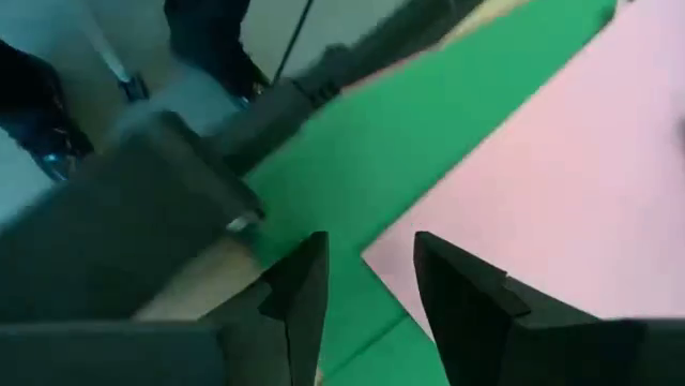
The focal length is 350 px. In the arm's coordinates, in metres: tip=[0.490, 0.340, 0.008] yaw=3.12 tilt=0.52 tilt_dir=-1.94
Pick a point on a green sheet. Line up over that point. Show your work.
Green sheet: at (381, 144)
Where the gripper would land: (366, 252)
Offset right in the picture ~ 0.005 m
Offset up in the picture ~ 0.039 m
Picture right, in the arm's axes = (cos(yaw), sin(yaw)) = (cos(3.12), sin(3.12)) = (-1.000, 0.022)
Picture up, in the arm's axes = (-sin(yaw), cos(yaw)) = (-0.022, -1.000)
Move = offset right * picture right + offset up * picture up = 0.005 * (-1.000, 0.022) + 0.039 * (-0.022, -1.000) = (-0.006, -0.039) m
New position = tip + move = (0.490, 0.340) + (-0.006, -0.039) = (0.484, 0.301) m
Length of the move = sqrt((-0.006)**2 + (-0.039)**2) = 0.039 m
Lined up before moving (within 0.02 m)? 0.039 >= 0.02, so no
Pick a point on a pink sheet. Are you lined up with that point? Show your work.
Pink sheet: at (560, 202)
Where the gripper would land: (366, 252)
Offset right in the picture ~ 0.082 m
Offset up in the picture ~ 0.020 m
Picture right, in the arm's axes = (cos(yaw), sin(yaw)) = (cos(3.12), sin(3.12)) = (-1.000, 0.022)
Picture up, in the arm's axes = (-sin(yaw), cos(yaw)) = (-0.022, -1.000)
Move = offset right * picture right + offset up * picture up = 0.082 * (-1.000, 0.022) + 0.020 * (-0.022, -1.000) = (-0.082, -0.018) m
New position = tip + move = (0.490, 0.340) + (-0.082, -0.018) = (0.408, 0.322) m
Length of the move = sqrt((-0.082)**2 + (-0.018)**2) = 0.084 m
Lined up (within 0.02 m)? 0.084 >= 0.02, so no
